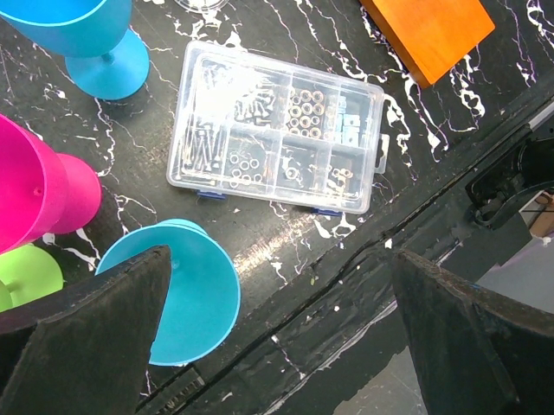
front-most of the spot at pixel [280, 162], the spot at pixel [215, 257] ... the spot at pixel [215, 257]
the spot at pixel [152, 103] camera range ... 37.3 centimeters
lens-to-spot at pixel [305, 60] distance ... 41.2 centimeters
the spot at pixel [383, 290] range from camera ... 43.6 centimeters
